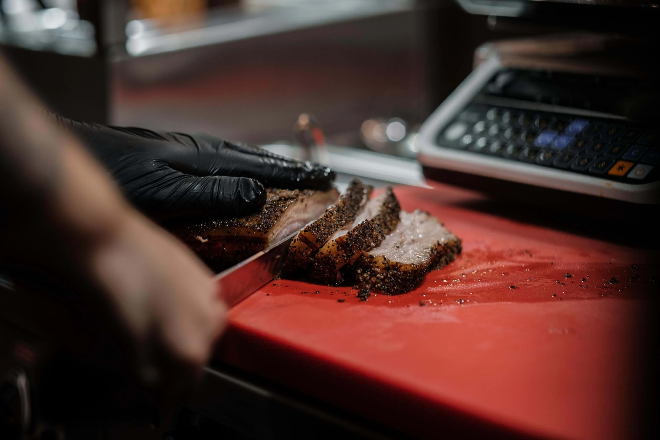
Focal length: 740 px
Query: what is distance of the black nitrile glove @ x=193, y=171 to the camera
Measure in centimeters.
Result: Estimated at 52.0 cm.
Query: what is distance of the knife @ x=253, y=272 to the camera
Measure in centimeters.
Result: Estimated at 48.2 cm.
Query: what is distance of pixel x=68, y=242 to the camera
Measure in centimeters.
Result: Estimated at 36.6 cm.
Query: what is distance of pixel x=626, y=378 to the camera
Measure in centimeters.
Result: Estimated at 39.6 cm.
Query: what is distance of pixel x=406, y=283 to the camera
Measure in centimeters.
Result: Estimated at 48.1 cm.
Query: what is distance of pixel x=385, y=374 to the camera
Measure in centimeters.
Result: Estimated at 40.3 cm.
